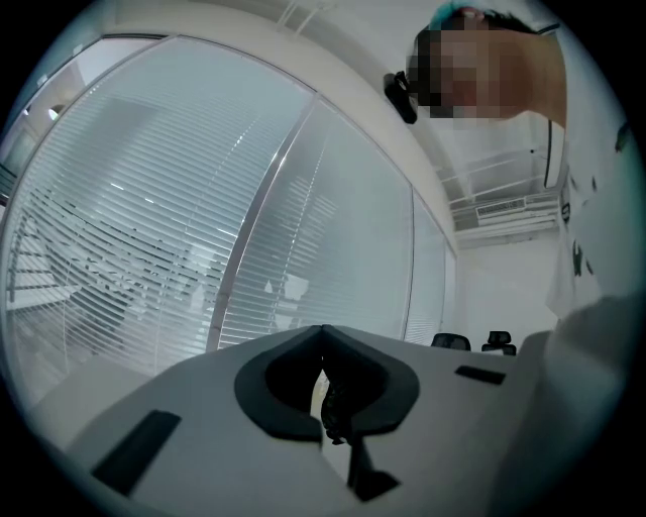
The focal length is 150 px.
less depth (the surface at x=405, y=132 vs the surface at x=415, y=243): the surface at x=415, y=243
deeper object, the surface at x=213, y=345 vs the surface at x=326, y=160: the surface at x=326, y=160
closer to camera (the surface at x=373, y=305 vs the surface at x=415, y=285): the surface at x=373, y=305
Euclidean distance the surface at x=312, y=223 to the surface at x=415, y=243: 100.2 centimeters
